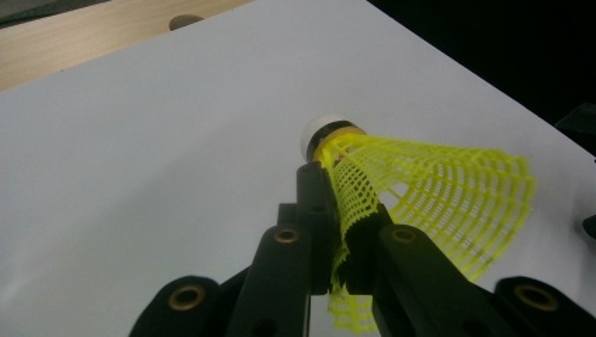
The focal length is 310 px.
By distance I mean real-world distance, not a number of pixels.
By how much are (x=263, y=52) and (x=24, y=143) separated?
0.773 feet

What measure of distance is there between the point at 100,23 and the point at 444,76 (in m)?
0.428

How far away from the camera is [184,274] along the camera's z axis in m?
0.210

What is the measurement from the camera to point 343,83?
1.163 feet

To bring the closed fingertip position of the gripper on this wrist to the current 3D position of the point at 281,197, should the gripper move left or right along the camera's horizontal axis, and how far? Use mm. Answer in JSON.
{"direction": "left", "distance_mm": 24}

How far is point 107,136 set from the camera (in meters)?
0.249

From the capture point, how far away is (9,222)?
0.661 ft

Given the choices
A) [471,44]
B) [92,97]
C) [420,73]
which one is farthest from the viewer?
[471,44]

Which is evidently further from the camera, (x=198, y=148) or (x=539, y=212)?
(x=539, y=212)

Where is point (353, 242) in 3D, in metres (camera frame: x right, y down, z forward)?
(0.014, 0.019, 0.079)

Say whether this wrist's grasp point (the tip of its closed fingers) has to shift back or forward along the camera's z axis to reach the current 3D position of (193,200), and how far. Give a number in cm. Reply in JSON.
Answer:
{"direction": "forward", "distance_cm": 12.6}

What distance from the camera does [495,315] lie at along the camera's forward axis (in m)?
0.049

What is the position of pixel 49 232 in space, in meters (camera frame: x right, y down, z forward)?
(-0.168, 0.043, 0.204)

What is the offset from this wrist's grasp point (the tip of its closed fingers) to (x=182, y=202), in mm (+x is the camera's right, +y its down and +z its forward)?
(-100, 19, 122)

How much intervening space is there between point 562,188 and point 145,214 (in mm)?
434

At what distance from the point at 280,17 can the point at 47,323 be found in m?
0.379

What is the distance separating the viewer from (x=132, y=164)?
0.242 meters

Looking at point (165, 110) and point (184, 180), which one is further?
point (165, 110)

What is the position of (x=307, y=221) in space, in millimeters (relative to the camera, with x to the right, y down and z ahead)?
(2, 14, 79)

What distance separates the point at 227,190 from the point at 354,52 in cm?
25.3

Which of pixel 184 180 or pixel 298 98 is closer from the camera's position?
pixel 184 180

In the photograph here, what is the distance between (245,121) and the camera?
29.2 centimetres

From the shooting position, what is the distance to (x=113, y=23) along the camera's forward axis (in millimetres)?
346

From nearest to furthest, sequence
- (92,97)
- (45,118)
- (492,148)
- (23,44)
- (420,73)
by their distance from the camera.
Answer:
(45,118) < (92,97) < (23,44) < (492,148) < (420,73)

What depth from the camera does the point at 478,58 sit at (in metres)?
0.606

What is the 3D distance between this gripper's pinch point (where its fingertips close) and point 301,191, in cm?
2.4

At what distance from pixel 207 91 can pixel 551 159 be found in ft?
1.346
